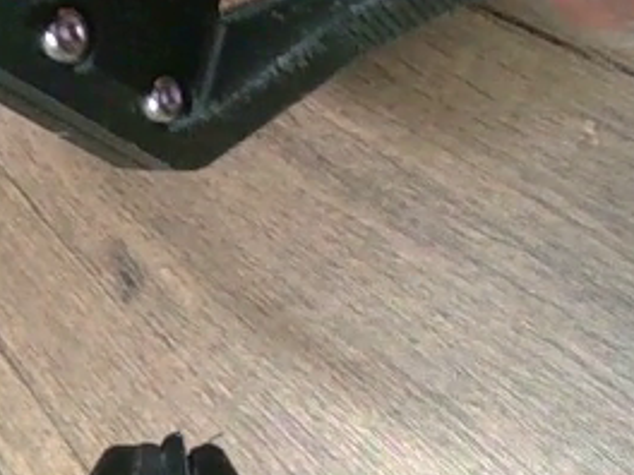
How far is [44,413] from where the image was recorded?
0.240 m

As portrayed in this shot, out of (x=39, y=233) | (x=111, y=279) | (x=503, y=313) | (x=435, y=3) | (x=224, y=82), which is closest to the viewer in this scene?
(x=435, y=3)

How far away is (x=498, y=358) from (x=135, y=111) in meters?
0.074

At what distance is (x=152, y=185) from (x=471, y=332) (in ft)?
0.293

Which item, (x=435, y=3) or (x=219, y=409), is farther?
(x=219, y=409)

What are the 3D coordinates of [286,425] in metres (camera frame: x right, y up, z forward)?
(-0.007, -0.037, 0.190)

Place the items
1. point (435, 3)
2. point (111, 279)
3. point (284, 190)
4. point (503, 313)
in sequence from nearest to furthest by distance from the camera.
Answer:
point (435, 3)
point (503, 313)
point (284, 190)
point (111, 279)

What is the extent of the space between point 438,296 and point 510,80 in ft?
0.129

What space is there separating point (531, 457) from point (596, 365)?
1.8 centimetres

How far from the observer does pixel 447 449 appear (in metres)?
0.168

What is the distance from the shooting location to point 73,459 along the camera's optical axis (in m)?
0.231

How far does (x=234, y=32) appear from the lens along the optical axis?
0.441ft

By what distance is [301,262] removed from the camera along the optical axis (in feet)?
0.629

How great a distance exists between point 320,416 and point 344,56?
0.084 m

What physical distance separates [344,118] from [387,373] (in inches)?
1.96

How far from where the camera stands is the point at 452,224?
0.563ft

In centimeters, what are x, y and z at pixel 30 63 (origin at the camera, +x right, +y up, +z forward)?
(-3.8, 2.3, 12.0)

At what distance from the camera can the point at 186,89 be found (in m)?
0.137

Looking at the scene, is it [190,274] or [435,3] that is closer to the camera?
[435,3]

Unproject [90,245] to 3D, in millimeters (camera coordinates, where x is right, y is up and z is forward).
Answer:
(-58, -2, 236)

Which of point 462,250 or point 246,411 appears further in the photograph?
point 246,411

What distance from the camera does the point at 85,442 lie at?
0.229m

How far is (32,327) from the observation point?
247 mm
